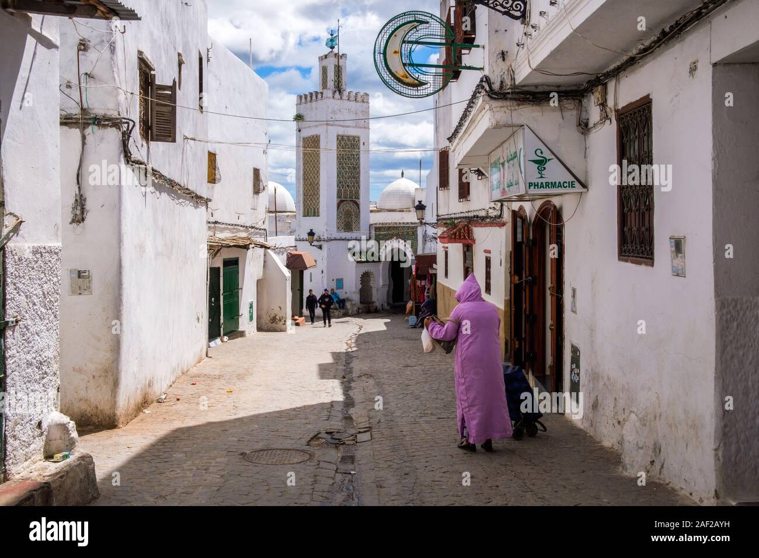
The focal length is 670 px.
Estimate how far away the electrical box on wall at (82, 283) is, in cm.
738.3
